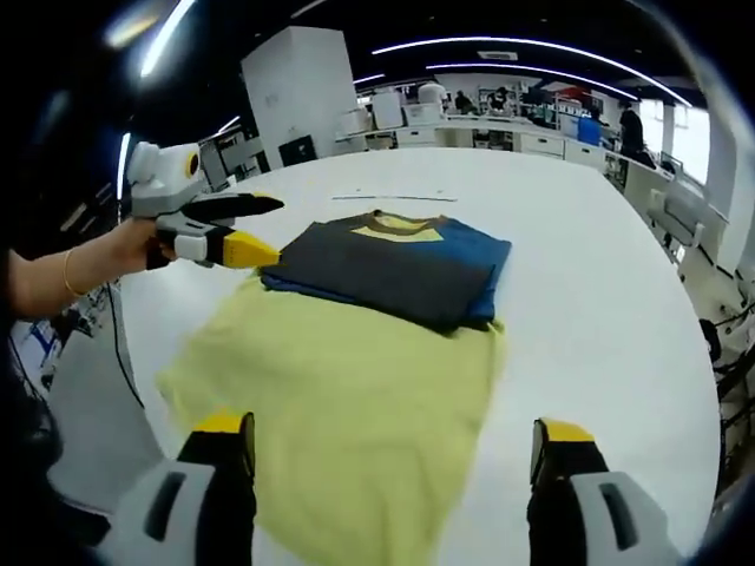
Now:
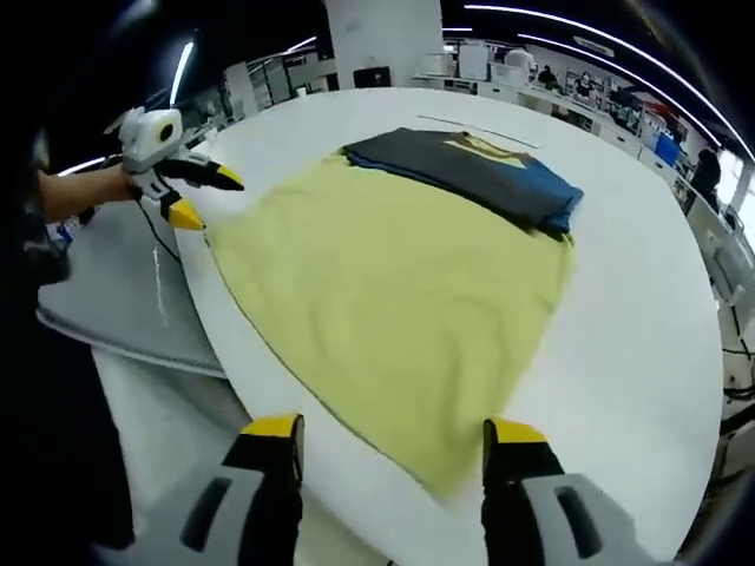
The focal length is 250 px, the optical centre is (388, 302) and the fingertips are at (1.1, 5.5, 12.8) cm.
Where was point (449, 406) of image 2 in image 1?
[385, 555]
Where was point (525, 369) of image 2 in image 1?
[456, 503]
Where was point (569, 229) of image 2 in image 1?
[494, 314]
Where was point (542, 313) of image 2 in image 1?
[467, 436]
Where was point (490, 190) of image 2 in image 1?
[402, 291]
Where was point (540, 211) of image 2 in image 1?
[459, 302]
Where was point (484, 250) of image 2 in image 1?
[399, 380]
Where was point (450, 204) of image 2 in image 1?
[363, 323]
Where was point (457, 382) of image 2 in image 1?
[387, 534]
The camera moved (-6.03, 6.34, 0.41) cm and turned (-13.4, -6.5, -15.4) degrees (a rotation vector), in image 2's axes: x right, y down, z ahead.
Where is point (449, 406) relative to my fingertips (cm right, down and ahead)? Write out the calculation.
In image 1: (385, 555)
Lens distortion: too large to triangulate
Estimated depth ≈ 12.9 cm
Right of the camera ≈ 3.4 cm
Down from the camera ≈ 5.9 cm
Offset = (right, down, depth) - fingertips = (3.4, 5.9, 12.9) - (1.1, 5.5, 12.8) = (2.3, 0.4, 0.1) cm
Would closing now pinch that exact spot? maybe
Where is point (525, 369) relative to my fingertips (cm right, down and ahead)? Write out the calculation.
In image 1: (456, 503)
Lens distortion: too large to triangulate
Estimated depth ≈ 13.7 cm
Right of the camera ≈ 8.6 cm
Down from the camera ≈ 4.3 cm
Offset = (right, down, depth) - fingertips = (8.6, 4.3, 13.7) - (1.1, 5.5, 12.8) = (7.5, -1.2, 0.9) cm
Would closing now pinch that exact spot? no
